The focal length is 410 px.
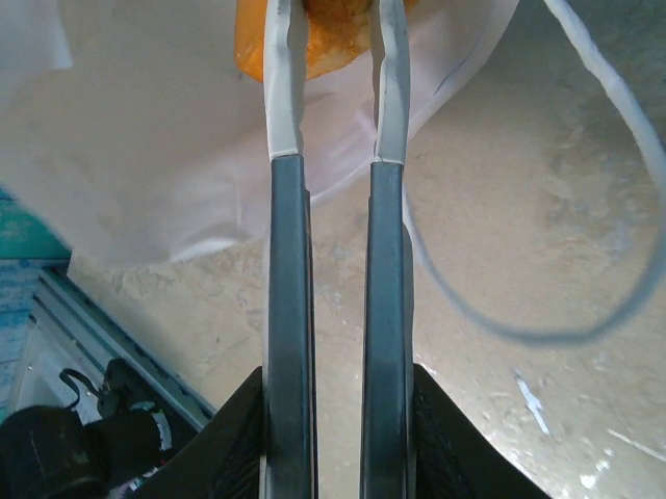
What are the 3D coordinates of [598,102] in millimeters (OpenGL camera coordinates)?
(148, 81, -225)

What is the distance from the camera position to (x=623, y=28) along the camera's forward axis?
0.722 ft

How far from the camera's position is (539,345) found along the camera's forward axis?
0.23 meters

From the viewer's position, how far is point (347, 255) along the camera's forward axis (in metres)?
0.31

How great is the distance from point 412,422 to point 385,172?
5.2 cm

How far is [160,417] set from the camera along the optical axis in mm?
396

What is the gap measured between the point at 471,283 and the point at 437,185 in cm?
6.8

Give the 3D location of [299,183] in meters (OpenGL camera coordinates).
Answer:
(-0.007, 0.014, -0.088)

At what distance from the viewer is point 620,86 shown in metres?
0.22

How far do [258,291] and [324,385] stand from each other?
0.318 feet

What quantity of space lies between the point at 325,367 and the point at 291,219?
24.7cm

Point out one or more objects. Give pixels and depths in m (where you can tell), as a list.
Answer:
- white paper [135,135]
- orange bread [250,47]: 0.168 m

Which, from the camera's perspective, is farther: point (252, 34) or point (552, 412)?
point (552, 412)

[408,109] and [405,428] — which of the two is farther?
[408,109]

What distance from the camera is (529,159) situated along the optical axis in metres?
0.24

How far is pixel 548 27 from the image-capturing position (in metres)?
0.24

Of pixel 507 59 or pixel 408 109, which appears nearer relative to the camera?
pixel 408 109

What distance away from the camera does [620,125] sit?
0.22m
